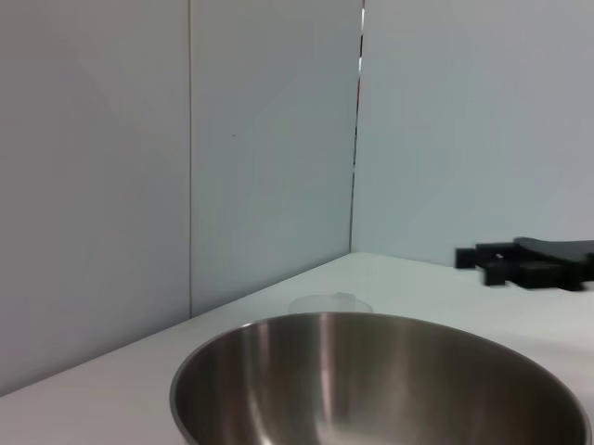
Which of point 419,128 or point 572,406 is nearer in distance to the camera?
point 572,406

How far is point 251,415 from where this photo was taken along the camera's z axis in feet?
1.257

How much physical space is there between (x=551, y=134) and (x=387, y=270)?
0.993ft

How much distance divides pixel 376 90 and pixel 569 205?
33.8cm

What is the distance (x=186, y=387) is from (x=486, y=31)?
704 mm

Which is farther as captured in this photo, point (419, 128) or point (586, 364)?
point (419, 128)

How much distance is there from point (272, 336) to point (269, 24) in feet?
1.481

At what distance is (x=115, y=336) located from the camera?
58.3cm

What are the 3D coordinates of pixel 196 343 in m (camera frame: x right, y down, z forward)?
(-0.098, 0.124, 0.590)

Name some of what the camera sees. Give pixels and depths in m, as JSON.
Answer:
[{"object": "grain cup", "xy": [329, 303], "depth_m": 0.722}]

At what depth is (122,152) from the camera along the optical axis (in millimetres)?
553

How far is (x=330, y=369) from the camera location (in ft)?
1.388

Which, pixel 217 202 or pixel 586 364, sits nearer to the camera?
pixel 586 364

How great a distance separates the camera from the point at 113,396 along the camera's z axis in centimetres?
47.8

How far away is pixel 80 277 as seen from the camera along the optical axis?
53.6 centimetres

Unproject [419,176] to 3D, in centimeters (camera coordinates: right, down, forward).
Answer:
(20.7, -7.8, 90.8)

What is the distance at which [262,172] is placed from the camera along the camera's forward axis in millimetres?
749

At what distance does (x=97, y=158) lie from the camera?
53.0 cm
